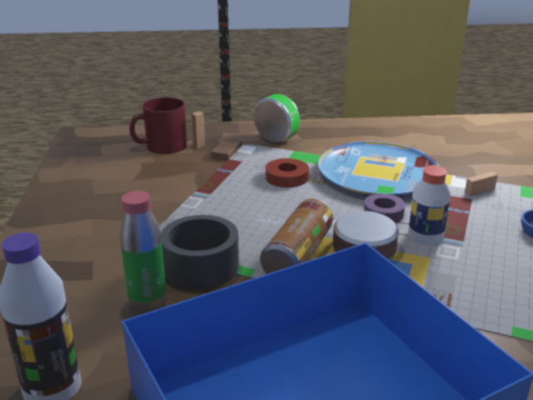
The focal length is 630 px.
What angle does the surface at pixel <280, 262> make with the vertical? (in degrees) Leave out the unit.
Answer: 0
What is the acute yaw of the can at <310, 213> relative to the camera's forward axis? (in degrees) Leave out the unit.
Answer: 24
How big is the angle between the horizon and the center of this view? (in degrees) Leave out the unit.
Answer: 29
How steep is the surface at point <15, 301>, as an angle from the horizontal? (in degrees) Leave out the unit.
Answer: 66
